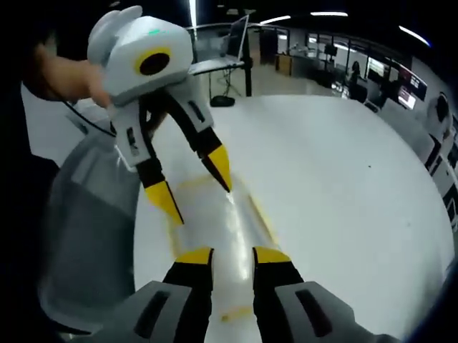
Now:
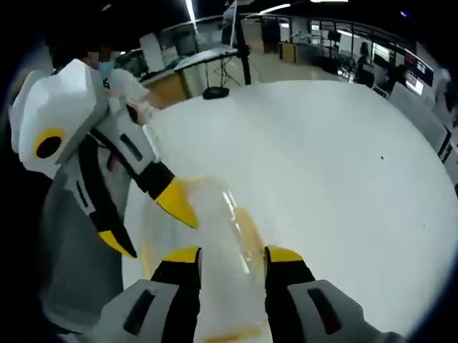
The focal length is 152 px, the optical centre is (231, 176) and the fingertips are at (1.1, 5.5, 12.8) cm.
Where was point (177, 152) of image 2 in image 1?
[190, 154]
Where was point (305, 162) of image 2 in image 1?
[304, 167]
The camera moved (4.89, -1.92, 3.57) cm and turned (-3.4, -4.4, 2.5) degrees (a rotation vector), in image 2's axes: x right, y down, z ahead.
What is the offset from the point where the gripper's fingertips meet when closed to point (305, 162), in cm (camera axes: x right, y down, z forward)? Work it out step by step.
Same point in image 1: (304, 167)
Lens distortion: too large to triangulate
Depth ≈ 25.6 cm
Right of the camera ≈ 13.6 cm
Down from the camera ≈ -2.5 cm
Offset = (right, down, depth) − fingertips = (13.6, -2.5, 25.6) − (1.1, 5.5, 12.8) = (12.5, -8.0, 12.8) cm
If I closed now, would that point be between the fingertips? no
